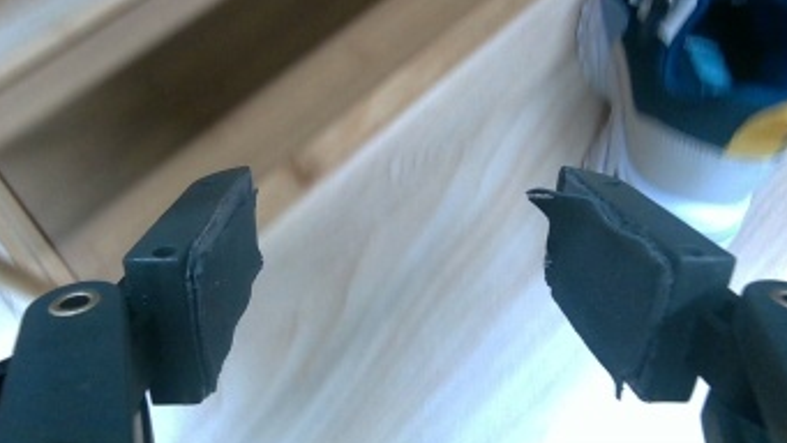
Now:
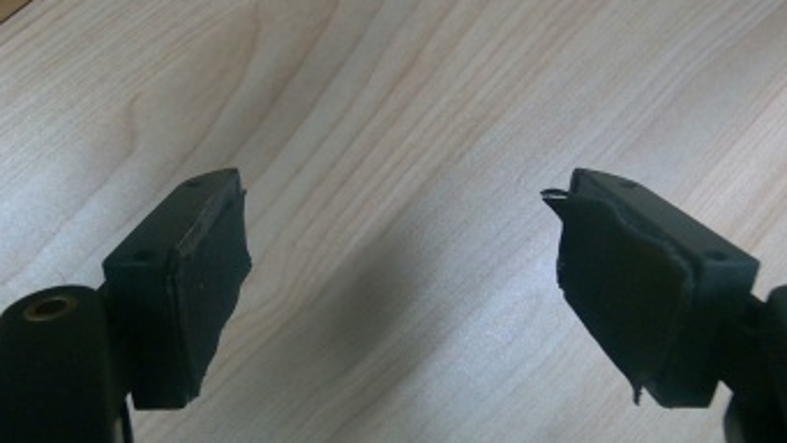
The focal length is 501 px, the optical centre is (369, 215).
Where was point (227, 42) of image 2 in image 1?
[278, 332]
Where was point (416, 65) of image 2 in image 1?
[394, 342]
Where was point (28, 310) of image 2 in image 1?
on the gripper
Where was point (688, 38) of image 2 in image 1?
hidden
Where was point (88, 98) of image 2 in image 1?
hidden
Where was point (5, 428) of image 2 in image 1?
on the gripper
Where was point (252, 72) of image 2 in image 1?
[292, 351]
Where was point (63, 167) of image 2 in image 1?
[179, 416]
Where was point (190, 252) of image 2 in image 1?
on the gripper
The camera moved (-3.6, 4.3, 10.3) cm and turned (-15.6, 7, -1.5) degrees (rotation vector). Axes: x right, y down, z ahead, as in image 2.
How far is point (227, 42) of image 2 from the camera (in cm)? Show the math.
Match in image 1: (278, 332)
Lens distortion: small
Corrected for the turn = (278, 332) rotated by (15.6, -7, 1.5) degrees = (215, 192)
Parallax in y = 192 - 42 = 150 px
Pixels from centre = 192 - 215 = -23 px
Depth = (focal length * move down - pixels from centre * move ahead) / parallax = (501 * 4.3 - (-23) * 10.3) / 150 = (2154.3 - (-236.9)) / 150 = 2391.2 / 150 = 15.9 cm
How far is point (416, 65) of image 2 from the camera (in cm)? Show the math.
Match in image 1: (394, 342)
Lens distortion: small
Corrected for the turn = (394, 342) rotated by (15.6, -7, 1.5) degrees = (331, 203)
Parallax in y = 203 - 65 = 138 px
Pixels from centre = 203 - 215 = -12 px
Depth = (focal length * move down - pixels from centre * move ahead) / parallax = (501 * 4.3 - (-12) * 10.3) / 138 = (2154.3 - (-123.6)) / 138 = 2277.9 / 138 = 16.5 cm
